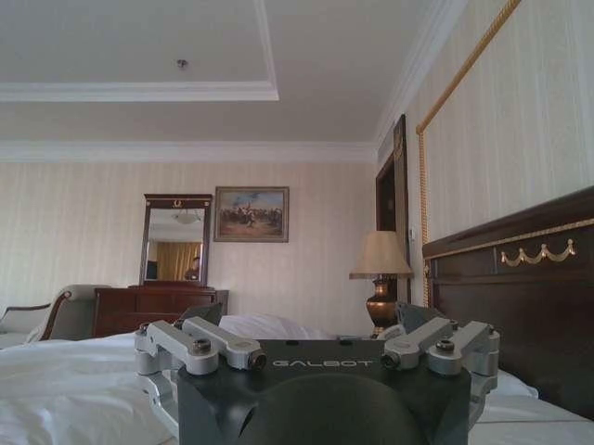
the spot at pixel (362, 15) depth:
81.5 inches.
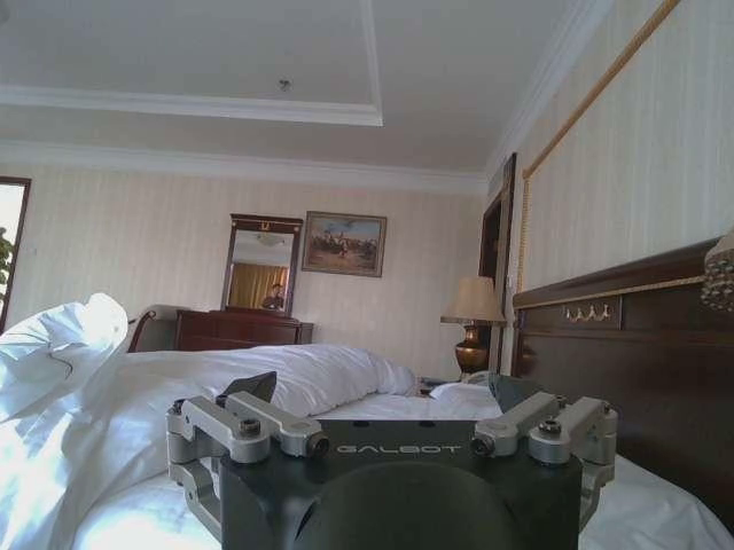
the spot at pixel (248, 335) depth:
152.0 inches.
